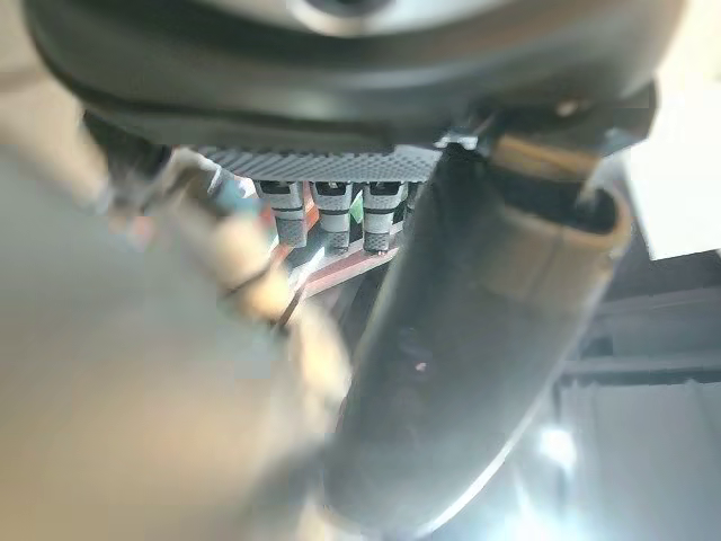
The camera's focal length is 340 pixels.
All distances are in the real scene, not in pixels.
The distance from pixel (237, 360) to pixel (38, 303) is nine centimetres.
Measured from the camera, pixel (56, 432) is twelve centimetres away.
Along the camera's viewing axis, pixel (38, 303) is thirteen centimetres out.
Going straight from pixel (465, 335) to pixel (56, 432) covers fourteen centimetres.
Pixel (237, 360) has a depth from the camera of twenty-one centimetres.
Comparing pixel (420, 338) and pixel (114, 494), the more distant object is pixel (114, 494).
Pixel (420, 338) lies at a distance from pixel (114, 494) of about fourteen centimetres.
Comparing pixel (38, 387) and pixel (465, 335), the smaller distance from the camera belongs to pixel (465, 335).
